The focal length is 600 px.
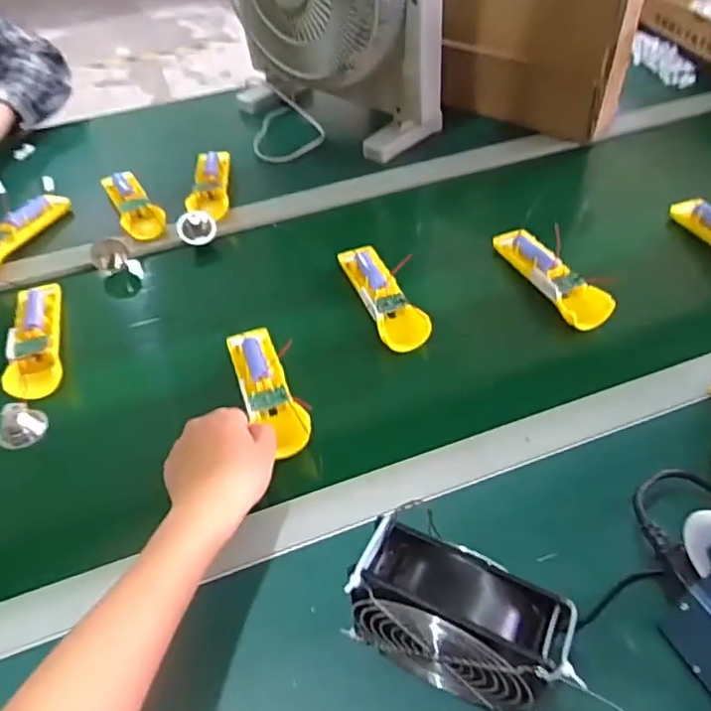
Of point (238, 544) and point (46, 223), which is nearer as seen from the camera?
point (238, 544)

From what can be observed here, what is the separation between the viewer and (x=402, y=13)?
29.56 inches

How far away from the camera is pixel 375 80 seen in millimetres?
862

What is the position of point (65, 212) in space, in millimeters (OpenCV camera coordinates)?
(-390, -193, 810)

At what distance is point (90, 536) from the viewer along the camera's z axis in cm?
102.1

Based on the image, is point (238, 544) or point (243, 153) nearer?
point (238, 544)

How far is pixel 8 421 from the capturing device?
1.822ft

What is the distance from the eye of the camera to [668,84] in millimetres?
988

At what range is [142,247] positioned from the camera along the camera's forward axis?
2.418ft

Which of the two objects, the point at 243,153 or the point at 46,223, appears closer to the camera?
the point at 46,223

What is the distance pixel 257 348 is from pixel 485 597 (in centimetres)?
34.2

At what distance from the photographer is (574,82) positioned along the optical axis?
0.797 metres

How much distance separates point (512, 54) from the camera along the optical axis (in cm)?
82.7

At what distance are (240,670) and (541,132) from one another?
0.780 meters

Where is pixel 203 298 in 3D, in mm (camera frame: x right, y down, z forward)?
(-200, -75, 794)

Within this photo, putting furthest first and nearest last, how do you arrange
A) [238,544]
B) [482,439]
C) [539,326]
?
[539,326], [482,439], [238,544]

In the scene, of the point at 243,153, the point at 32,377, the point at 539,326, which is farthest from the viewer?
the point at 243,153

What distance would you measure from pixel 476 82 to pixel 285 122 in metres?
0.297

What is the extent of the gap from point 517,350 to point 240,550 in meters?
0.407

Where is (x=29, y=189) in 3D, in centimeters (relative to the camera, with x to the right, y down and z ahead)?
(-46.4, -23.7, 85.9)

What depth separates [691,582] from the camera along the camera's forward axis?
1.274ft

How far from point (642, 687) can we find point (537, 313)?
39.7 cm

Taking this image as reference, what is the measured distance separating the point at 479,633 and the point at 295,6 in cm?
79.1
